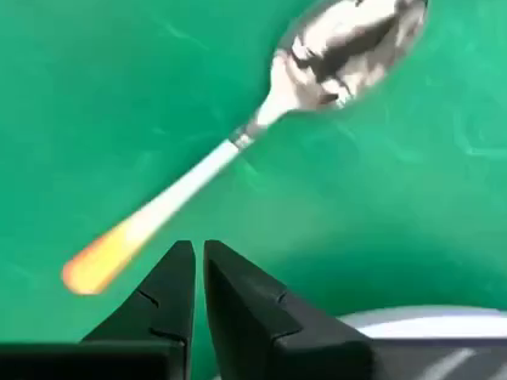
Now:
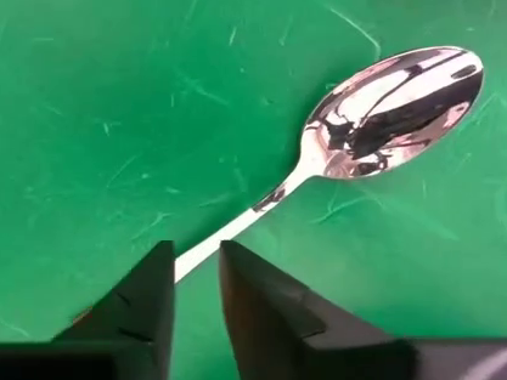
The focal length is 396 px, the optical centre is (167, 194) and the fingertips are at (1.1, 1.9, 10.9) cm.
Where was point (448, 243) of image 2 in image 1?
[413, 167]
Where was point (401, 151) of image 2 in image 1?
[363, 79]
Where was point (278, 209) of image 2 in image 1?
[256, 145]
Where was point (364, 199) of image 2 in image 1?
[333, 130]
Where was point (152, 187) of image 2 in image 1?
[139, 129]
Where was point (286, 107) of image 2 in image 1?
[255, 42]
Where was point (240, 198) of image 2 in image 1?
[219, 133]
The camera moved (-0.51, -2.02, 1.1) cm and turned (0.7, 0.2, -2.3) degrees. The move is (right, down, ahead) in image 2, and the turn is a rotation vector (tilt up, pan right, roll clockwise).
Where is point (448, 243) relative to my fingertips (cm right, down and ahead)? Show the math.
Match in image 1: (413, 167)
Lens distortion: small
With the camera's turn undone = (413, 167) rotated by (-0.7, -0.2, 2.3) degrees = (412, 182)
Parallax in y = 182 − 243 = -61 px
Pixels from centre = 182 − 194 = -12 px
Depth = (focal length × move down − pixels from centre × move ahead) ÷ parallax = (396 × (-2.02) − (-12) × 1.1) ÷ (-61) = (-799.92 − (-13.2)) ÷ (-61) = -786.72 ÷ (-61) = 12.9 cm
Right of the camera = (x − centre x) × depth ÷ focal length = (448 − 167) × 12.9 ÷ 396 = 9.2 cm
Down from the camera = (y − centre y) × depth ÷ focal length = (243 − 194) × 12.9 ÷ 396 = 1.6 cm
Offset = (right, down, depth) − fingertips = (9.2, 1.6, 12.9) − (1.1, 1.9, 10.9) = (8.1, -0.3, 2.0) cm
Between the fingers? no
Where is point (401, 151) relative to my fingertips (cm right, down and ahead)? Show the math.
Match in image 1: (363, 79)
Lens distortion: small
With the camera's turn undone = (363, 79) rotated by (-0.7, -0.2, 2.3) degrees = (365, 92)
Parallax in y = 92 − 151 = -59 px
Pixels from centre = 92 − 194 = -102 px
Depth = (focal length × move down − pixels from centre × move ahead) ÷ parallax = (396 × (-2.02) − (-102) × 1.1) ÷ (-59) = (-799.92 − (-112.2)) ÷ (-59) = -687.72 ÷ (-59) = 11.7 cm
Right of the camera = (x − centre x) × depth ÷ focal length = (401 − 167) × 11.7 ÷ 396 = 6.9 cm
Down from the camera = (y − centre y) × depth ÷ focal length = (151 − 194) × 11.7 ÷ 396 = -1.3 cm
Offset = (right, down, depth) − fingertips = (6.9, -1.3, 11.7) − (1.1, 1.9, 10.9) = (5.8, -3.2, 0.8) cm
Between the fingers? no
